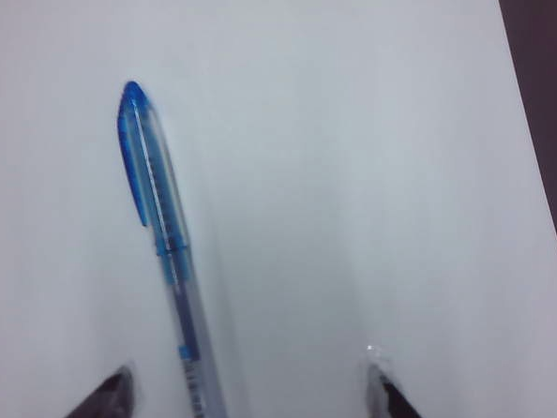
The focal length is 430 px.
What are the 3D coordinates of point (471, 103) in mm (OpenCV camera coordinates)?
(86, -47, 190)

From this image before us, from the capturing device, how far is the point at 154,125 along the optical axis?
0.18 meters

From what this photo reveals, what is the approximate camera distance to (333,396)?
17.9 cm

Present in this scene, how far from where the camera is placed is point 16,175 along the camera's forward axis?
0.18 m

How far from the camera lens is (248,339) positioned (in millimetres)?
178

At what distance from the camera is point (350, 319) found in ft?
0.59

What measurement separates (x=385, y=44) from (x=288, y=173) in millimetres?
73

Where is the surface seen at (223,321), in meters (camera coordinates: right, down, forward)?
(-0.023, 0.047, 0.178)

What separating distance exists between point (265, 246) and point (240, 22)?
9.8cm

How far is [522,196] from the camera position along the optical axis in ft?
0.62

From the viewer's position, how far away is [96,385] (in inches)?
6.85

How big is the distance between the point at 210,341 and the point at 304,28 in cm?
14.1

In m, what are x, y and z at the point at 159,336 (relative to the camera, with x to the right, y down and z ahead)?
(-0.049, 0.053, 0.177)

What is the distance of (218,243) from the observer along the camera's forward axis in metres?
0.18

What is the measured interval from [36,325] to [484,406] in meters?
0.19

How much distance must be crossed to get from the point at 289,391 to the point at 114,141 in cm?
12.8

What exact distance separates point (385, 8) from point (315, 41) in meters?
0.04

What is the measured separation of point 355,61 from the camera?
188 millimetres
